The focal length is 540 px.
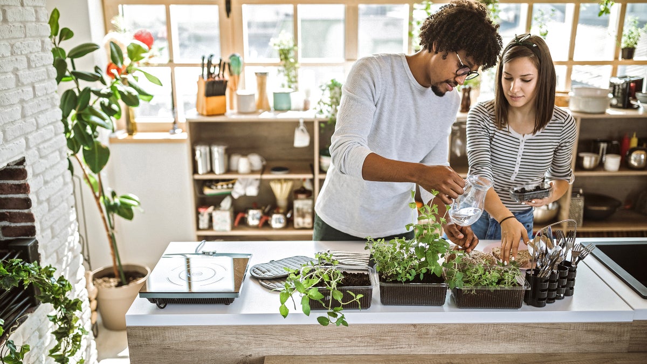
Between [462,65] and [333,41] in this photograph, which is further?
[333,41]

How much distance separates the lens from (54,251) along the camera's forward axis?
2.20m

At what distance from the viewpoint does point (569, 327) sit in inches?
58.2

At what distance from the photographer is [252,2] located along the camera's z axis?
132 inches

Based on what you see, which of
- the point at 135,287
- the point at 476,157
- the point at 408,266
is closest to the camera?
the point at 408,266

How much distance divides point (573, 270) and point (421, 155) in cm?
63

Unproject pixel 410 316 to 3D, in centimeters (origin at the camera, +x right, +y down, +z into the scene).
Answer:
(23, 36, 145)

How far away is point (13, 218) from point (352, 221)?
1.27 metres

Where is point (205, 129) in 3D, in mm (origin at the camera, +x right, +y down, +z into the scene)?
(-767, -344, 3510)

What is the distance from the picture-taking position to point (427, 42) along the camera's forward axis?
1670 millimetres

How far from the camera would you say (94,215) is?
347cm

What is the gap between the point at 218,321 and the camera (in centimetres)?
145

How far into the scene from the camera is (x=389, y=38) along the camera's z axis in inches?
136

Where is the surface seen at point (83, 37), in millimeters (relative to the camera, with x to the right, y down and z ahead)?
(-1432, -862, 3215)

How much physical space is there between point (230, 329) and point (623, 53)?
3.16m

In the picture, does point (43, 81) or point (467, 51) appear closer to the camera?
point (467, 51)

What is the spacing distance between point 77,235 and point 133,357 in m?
1.13

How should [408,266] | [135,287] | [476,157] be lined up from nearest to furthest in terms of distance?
[408,266], [476,157], [135,287]

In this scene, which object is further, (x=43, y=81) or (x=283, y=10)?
(x=283, y=10)

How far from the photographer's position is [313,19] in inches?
135

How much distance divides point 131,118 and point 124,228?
2.40 feet

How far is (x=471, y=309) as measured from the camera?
145 centimetres

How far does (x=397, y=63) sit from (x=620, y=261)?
1.05 meters
